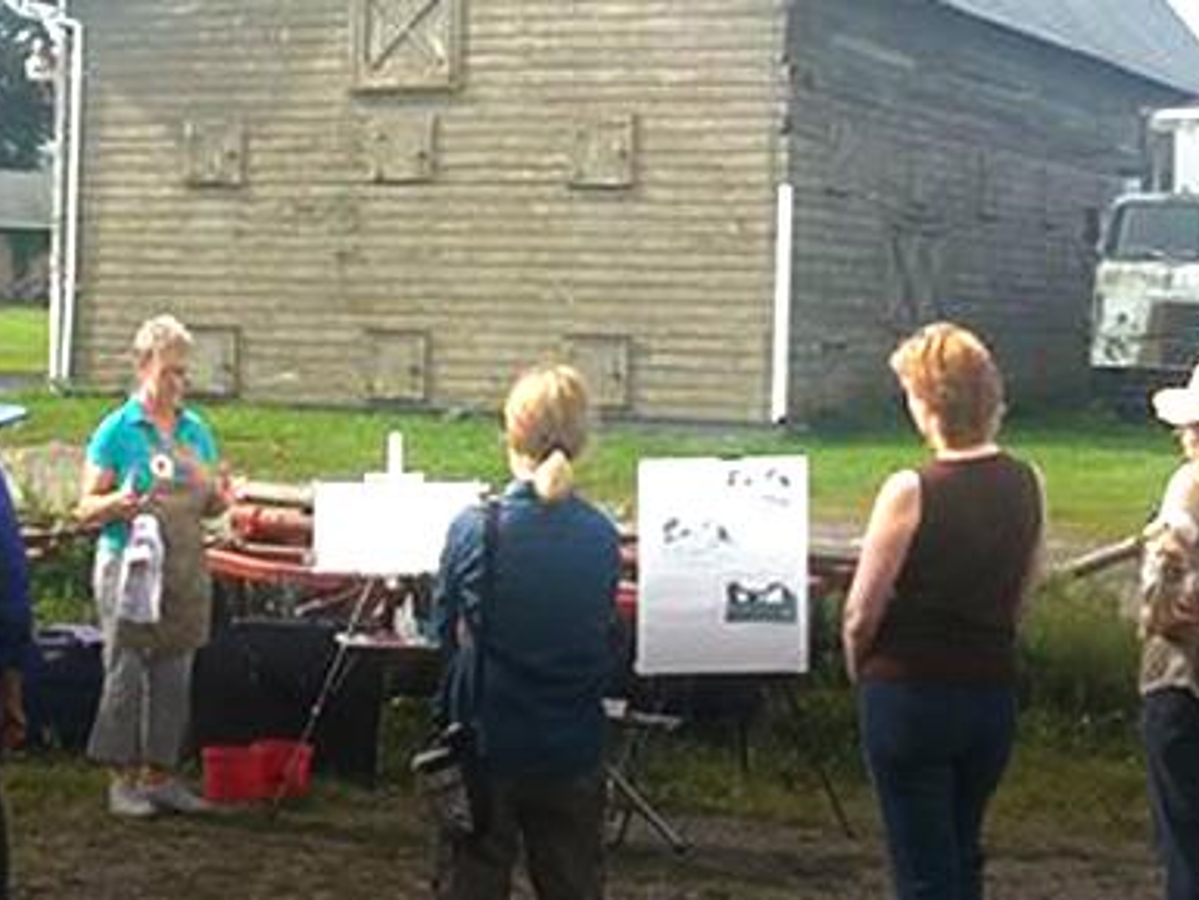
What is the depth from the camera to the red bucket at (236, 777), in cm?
866.4
